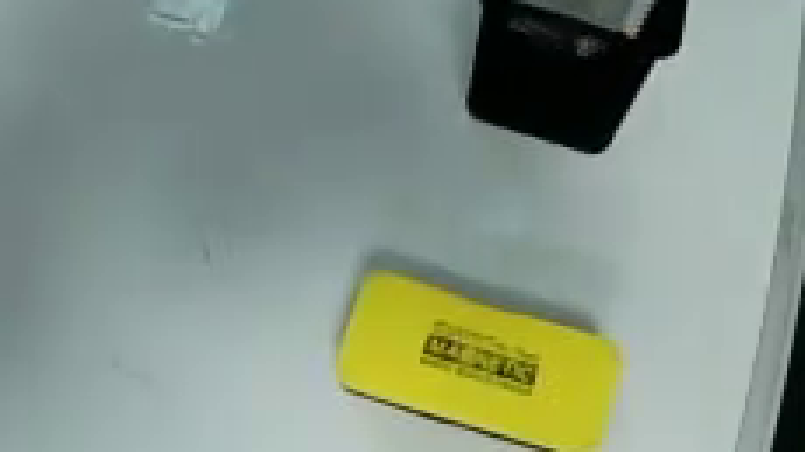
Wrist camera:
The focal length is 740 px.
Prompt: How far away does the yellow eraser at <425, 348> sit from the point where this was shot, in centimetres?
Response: Close to 28.7 cm.

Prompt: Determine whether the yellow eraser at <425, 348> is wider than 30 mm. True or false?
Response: true

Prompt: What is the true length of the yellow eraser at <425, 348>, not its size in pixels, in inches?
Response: My estimate is 4.3 in.

